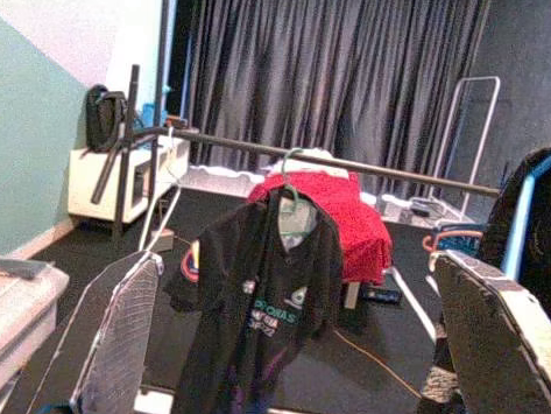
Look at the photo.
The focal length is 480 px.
Which is nearer in depth, the spot at pixel (x=508, y=330) or the black T-shirt near (x=262, y=304)?
=> the spot at pixel (x=508, y=330)
Please verify whether the lens is less than 200 cm from the spot at pixel (x=338, y=246). True or false?
=> true
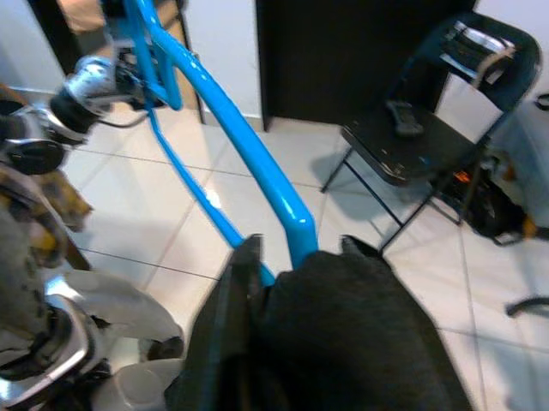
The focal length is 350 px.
Which is nearer in depth, the spot at pixel (x=489, y=362) or the spot at pixel (x=302, y=214)?
=> the spot at pixel (x=302, y=214)
Please verify whether the lens is less than 200 cm from the spot at pixel (x=56, y=206). True or false?
=> true
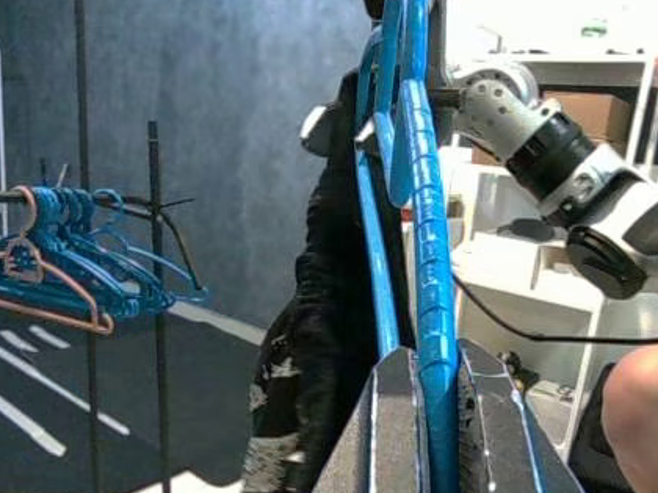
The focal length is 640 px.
Which is nearer in depth, the spot at pixel (x=441, y=465) or the spot at pixel (x=442, y=293)?
=> the spot at pixel (x=441, y=465)
Please verify whether the lens is less than 100 cm from the spot at pixel (x=657, y=439). True or false?
=> true
